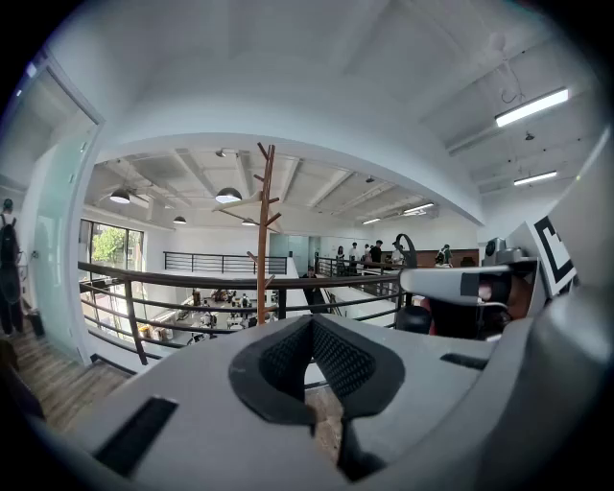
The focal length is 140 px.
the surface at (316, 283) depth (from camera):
3.7 ft
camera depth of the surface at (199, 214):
17.5 ft
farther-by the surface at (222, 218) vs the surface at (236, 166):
7.1 ft
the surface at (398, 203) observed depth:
17.1 ft
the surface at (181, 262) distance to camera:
16.4 ft
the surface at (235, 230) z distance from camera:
19.1 ft
